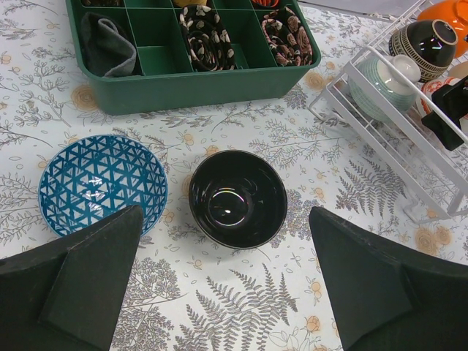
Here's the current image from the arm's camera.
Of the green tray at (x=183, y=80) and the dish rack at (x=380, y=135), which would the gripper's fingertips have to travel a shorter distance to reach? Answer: The green tray.
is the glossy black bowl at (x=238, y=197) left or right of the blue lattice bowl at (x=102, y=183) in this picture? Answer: Right.
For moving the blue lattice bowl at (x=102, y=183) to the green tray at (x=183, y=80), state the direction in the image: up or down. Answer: Up.
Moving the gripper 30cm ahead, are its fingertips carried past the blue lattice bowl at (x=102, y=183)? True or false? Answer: True.
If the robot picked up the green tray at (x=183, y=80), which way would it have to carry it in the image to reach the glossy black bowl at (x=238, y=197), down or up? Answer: Down.
